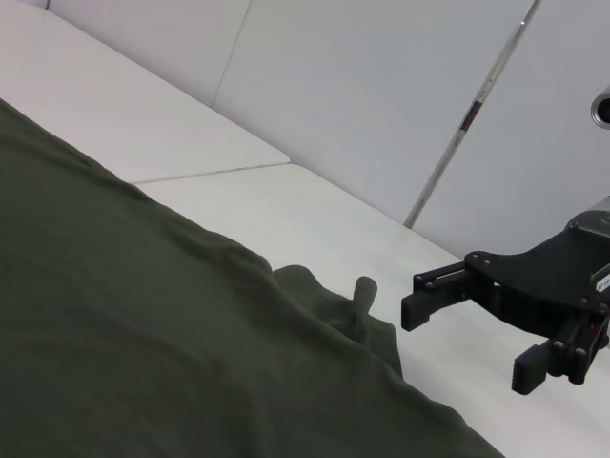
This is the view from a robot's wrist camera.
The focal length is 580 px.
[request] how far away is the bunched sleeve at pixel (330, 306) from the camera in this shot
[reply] 20.6 in
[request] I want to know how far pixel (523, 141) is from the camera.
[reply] 30.7 in
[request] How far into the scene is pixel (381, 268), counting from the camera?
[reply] 26.6 in
